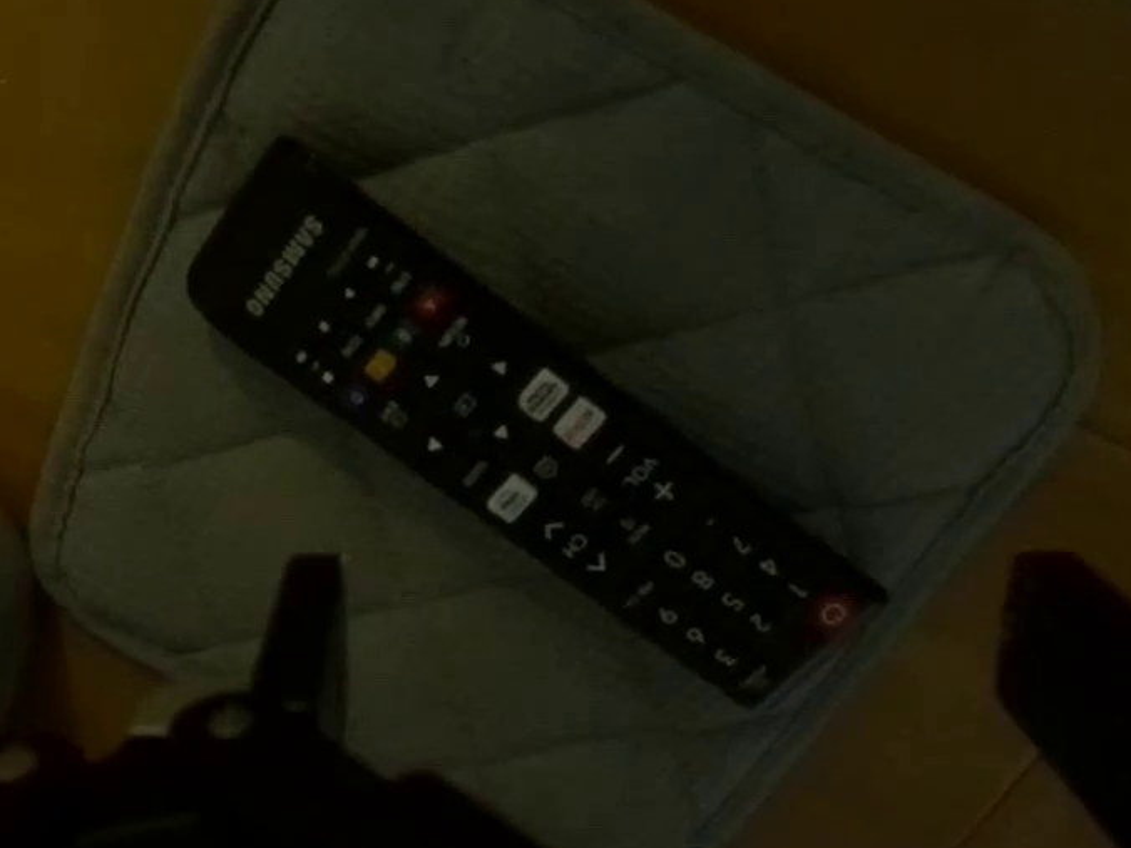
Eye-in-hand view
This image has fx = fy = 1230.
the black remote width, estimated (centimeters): 4.2
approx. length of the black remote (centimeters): 16.8
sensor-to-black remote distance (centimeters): 26.0
